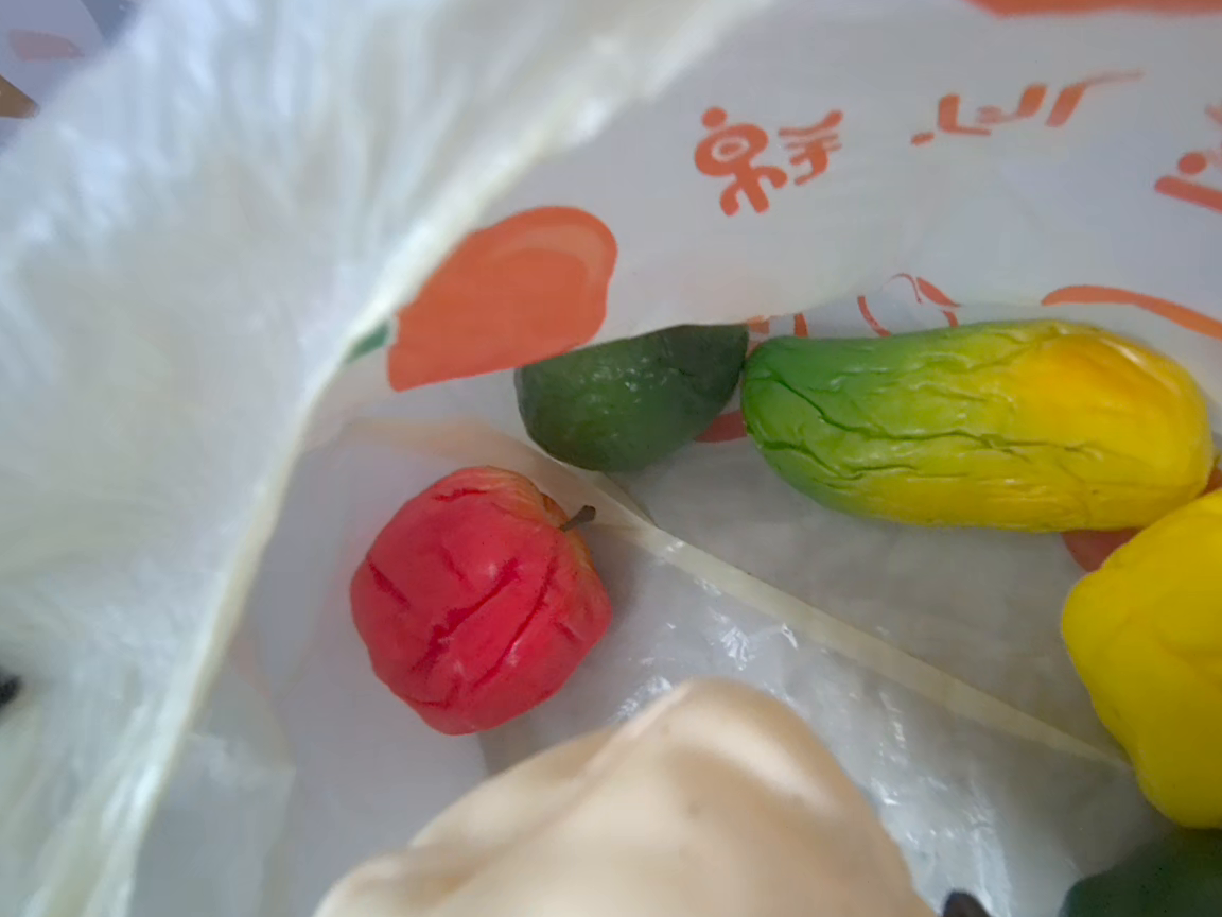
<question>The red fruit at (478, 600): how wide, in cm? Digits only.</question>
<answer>6.6</answer>
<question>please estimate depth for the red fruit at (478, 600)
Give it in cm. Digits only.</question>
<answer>19.9</answer>
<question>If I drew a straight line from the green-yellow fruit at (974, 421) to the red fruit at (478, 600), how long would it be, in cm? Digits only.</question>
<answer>13.9</answer>
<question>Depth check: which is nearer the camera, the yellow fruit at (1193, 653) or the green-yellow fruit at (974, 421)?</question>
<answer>yellow fruit</answer>
